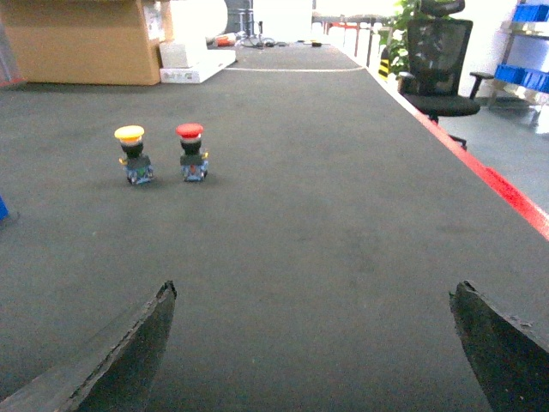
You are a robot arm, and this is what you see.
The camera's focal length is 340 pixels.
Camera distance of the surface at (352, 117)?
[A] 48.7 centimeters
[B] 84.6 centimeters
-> [B] 84.6 centimeters
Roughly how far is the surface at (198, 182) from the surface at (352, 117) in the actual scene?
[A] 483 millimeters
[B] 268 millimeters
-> [A] 483 millimeters
